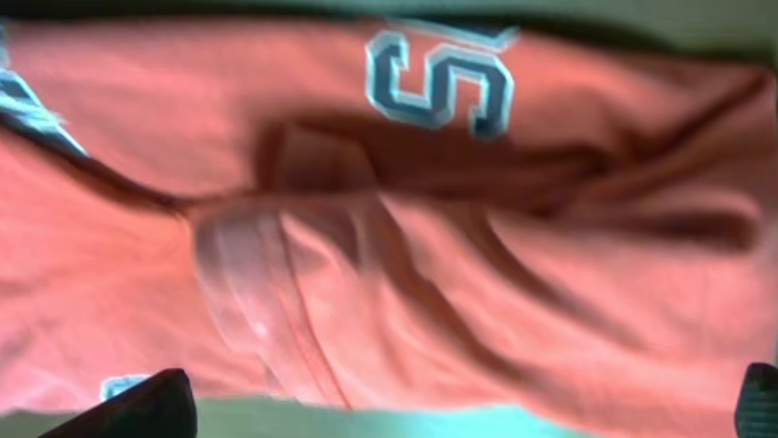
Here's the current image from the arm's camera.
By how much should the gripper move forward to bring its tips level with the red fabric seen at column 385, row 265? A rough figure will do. 8 centimeters.
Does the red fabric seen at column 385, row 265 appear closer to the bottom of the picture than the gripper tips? No.
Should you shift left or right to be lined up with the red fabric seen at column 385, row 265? Left.
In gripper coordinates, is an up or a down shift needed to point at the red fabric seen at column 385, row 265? Down.
